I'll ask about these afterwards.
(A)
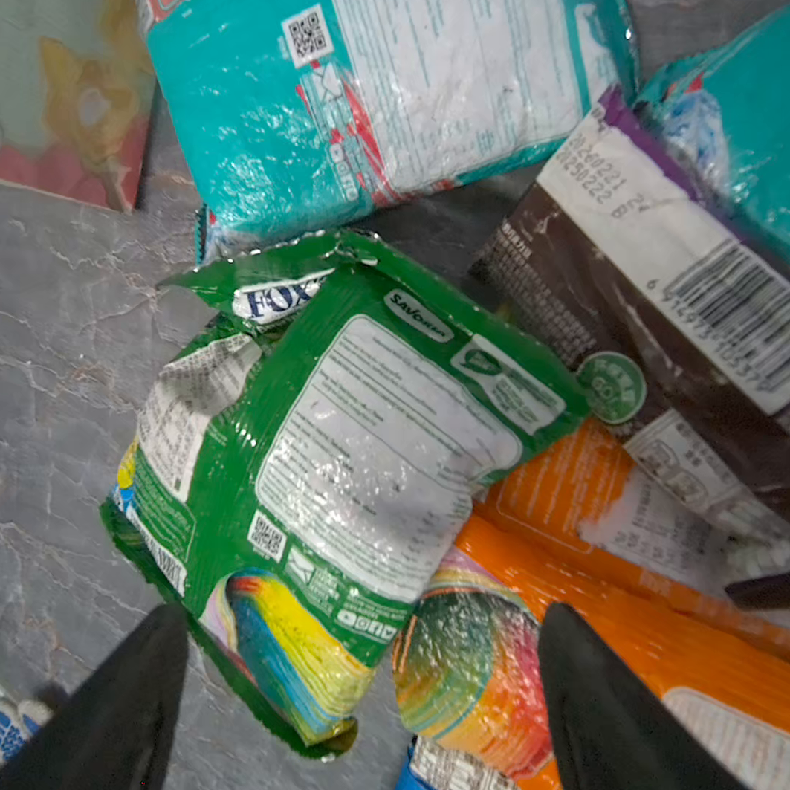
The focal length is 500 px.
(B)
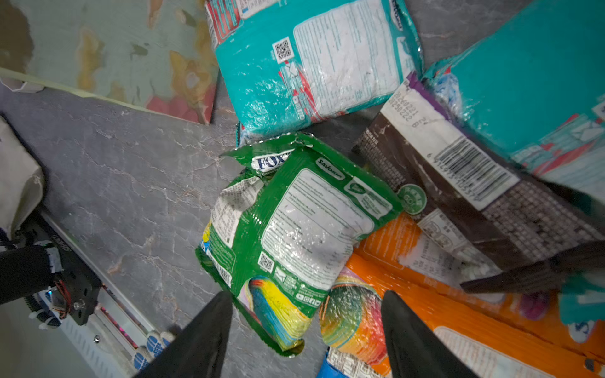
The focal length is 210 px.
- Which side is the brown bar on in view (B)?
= right
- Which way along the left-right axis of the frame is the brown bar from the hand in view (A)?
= right
